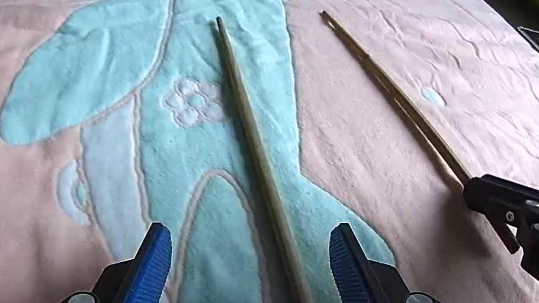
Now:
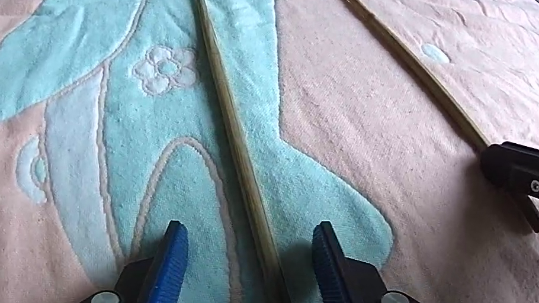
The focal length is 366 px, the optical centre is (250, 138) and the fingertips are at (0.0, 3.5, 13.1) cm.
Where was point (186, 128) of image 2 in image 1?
[218, 160]
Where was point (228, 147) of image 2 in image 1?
[257, 181]
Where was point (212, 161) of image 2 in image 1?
[243, 193]
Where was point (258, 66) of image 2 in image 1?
[279, 105]
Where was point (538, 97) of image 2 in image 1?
[521, 138]
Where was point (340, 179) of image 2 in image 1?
[352, 212]
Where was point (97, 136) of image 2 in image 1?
[135, 164]
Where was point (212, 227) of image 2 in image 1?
[246, 251]
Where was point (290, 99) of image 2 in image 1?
[308, 137]
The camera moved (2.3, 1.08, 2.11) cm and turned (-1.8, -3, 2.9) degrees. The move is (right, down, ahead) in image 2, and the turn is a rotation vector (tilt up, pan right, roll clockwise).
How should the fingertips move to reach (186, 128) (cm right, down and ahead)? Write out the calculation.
In image 1: (218, 160)
Lens distortion: small
Without the rotation = (218, 160) rotated by (1.8, 3, -2.9) degrees = (238, 150)
Parallax in x = 238 - 186 = 52 px
Pixels from centre = 238 - 250 = -12 px
Depth = (focal length * move right - pixels from centre * move ahead) / parallax = (366 * 2.3 - (-12) * 2.11) / 52 = (841.8 - (-25.32)) / 52 = 867.12 / 52 = 16.7 cm
Right of the camera = (x - centre x) * depth / focal length = (186 - 250) * 16.7 / 366 = -2.9 cm
Down from the camera = (y - centre y) * depth / focal length = (128 - 138) * 16.7 / 366 = -0.5 cm
Offset = (right, down, depth) - fingertips = (-2.9, -0.5, 16.7) - (0.0, 3.5, 13.1) = (-2.9, -4.0, 3.6) cm
Would the fingertips close on that exact spot? no
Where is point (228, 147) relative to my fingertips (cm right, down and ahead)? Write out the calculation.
In image 1: (257, 181)
Lens distortion: small
Without the rotation = (257, 181) rotated by (1.8, 3, -2.9) degrees = (278, 169)
Parallax in x = 278 - 228 = 50 px
Pixels from centre = 278 - 250 = 28 px
Depth = (focal length * move right - pixels from centre * move ahead) / parallax = (366 * 2.3 - 28 * 2.11) / 50 = (841.8 - 59.08) / 50 = 782.72 / 50 = 15.7 cm
Right of the camera = (x - centre x) * depth / focal length = (228 - 250) * 15.7 / 366 = -0.9 cm
Down from the camera = (y - centre y) * depth / focal length = (147 - 138) * 15.7 / 366 = 0.4 cm
Offset = (right, down, depth) - fingertips = (-0.9, 0.4, 15.7) - (0.0, 3.5, 13.1) = (-0.9, -3.1, 2.6) cm
Would the fingertips close on that exact spot? no
